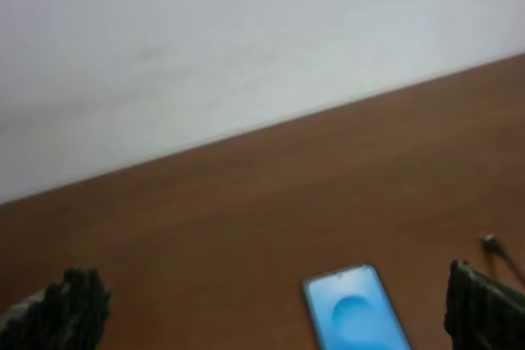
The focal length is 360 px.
Give me the in-plane correction for aiming the gripper at the phone. Answer in centimeters.
=> 7.7 cm to the right and 22.1 cm down
